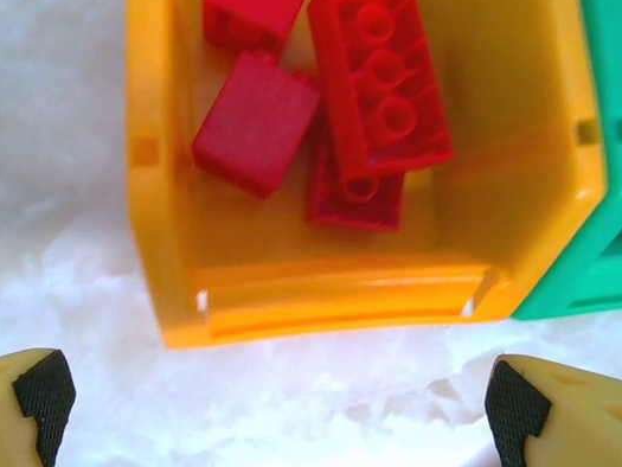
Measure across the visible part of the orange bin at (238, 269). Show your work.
True span ≈ 12.0 cm
Opposite edges: (127, 132), (600, 132)
Span in the image = 600 − 127 = 473 px
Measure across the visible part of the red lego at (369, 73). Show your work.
True span ≈ 3.6 cm
Opposite edges: (322, 84), (430, 61)
Span in the image = √((430 − 322)² + (84 − 61)²) = 110 px
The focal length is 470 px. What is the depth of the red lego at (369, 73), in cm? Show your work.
Distance = focal length × true span ÷ span in the image = 470 × 3.6 ÷ 110 = 15.4 cm
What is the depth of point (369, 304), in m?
0.153
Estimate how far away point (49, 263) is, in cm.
17.7
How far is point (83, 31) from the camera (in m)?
0.186
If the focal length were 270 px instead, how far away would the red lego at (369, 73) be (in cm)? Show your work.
Distance = focal length × true span ÷ span in the image = 270 × 3.6 ÷ 110 = 8.8 cm
